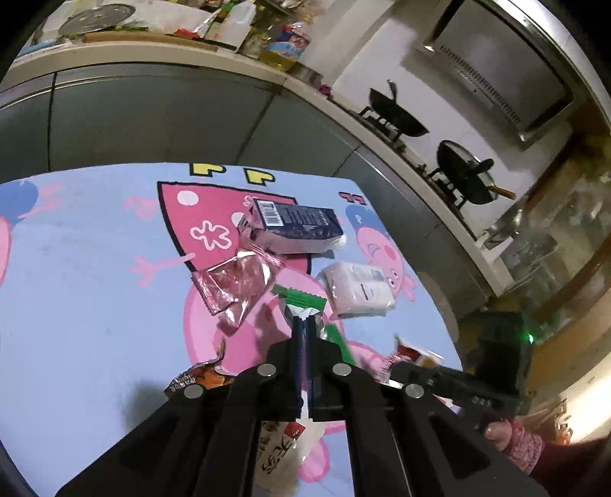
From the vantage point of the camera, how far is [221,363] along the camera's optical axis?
0.18 meters

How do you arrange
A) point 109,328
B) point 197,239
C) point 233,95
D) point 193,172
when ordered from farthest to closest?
point 233,95 → point 193,172 → point 197,239 → point 109,328

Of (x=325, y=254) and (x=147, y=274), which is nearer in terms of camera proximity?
(x=147, y=274)

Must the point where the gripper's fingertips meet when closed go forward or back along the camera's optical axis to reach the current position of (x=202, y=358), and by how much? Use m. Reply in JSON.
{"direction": "forward", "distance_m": 0.039}

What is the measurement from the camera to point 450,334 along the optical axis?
1.730ft

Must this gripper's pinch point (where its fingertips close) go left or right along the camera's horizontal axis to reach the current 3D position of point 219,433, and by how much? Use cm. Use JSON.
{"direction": "left", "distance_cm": 2.2}

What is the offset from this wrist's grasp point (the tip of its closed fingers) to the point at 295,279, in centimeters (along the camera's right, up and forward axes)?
(-0.8, 1.5, 14.8)

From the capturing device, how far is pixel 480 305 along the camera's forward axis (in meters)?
0.70

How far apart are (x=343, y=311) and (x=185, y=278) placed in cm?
18.4

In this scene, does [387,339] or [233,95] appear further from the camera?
[233,95]

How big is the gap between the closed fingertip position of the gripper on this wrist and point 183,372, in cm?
10.5

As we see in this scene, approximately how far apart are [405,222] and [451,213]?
0.17m

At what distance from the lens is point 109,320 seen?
0.14 metres

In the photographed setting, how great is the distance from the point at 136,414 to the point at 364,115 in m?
1.14

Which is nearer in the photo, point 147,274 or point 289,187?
point 147,274

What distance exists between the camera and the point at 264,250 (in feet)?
0.83

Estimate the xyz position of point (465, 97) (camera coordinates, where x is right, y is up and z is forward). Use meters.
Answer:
(0.835, 0.848, 0.752)

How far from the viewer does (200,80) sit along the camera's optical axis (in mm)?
446

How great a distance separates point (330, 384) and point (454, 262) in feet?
2.69

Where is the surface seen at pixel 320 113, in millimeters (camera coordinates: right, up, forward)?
(63, 522, 703)

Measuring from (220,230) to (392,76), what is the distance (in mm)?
1279

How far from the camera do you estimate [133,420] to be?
4.22 inches

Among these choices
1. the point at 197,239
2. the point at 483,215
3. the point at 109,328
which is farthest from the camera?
the point at 483,215

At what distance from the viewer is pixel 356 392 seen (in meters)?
0.07

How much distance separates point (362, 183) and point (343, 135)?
0.599ft

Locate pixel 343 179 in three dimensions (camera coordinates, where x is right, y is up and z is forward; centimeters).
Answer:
(9.6, 19.5, 52.3)

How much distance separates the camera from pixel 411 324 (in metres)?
0.37
